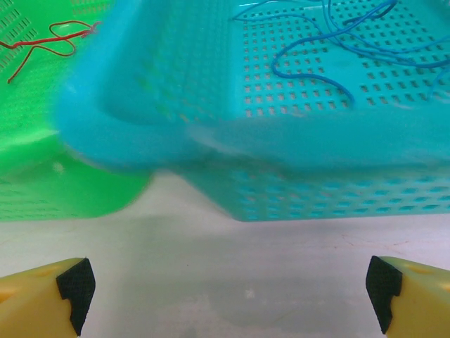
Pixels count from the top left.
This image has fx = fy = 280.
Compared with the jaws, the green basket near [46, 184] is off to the left.
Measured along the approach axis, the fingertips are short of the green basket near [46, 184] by 0.03 metres.
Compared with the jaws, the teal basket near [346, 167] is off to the right.
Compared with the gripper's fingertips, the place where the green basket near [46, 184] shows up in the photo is higher.
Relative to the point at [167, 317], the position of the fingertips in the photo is higher.
